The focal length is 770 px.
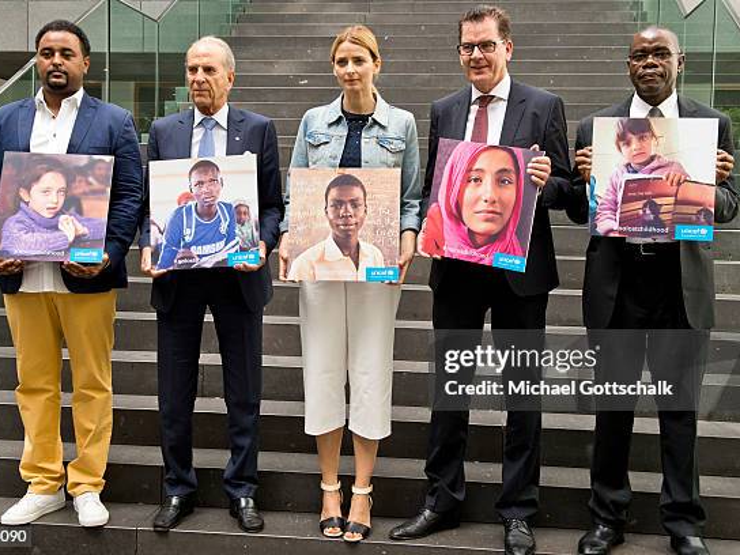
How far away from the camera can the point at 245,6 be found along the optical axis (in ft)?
30.4

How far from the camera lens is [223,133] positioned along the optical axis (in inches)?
127

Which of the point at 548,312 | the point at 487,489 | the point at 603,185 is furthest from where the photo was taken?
the point at 548,312

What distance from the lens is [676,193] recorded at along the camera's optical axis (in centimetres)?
288

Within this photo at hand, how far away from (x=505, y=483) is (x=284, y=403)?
1.46 m

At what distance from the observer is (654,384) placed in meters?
3.10

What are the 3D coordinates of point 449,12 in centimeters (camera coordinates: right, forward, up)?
(95, 923, 316)

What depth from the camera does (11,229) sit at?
3048 millimetres

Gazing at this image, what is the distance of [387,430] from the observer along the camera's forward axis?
128 inches

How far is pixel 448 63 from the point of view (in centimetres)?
798

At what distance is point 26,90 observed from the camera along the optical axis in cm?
529

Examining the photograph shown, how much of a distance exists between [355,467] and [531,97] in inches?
69.3

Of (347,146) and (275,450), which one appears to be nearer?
(347,146)

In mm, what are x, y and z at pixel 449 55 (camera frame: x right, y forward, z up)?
(850, 8254, 2378)

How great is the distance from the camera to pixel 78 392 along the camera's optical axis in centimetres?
332

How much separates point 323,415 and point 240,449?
0.41 meters

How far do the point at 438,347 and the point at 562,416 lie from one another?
3.66ft

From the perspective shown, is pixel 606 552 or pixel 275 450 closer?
pixel 606 552

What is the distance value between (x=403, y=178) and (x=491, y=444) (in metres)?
1.46

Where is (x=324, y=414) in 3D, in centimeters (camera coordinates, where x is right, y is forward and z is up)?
(-19, 325, -58)

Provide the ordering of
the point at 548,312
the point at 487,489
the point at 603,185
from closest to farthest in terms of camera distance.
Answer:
1. the point at 603,185
2. the point at 487,489
3. the point at 548,312

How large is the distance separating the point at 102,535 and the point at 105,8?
4350 mm
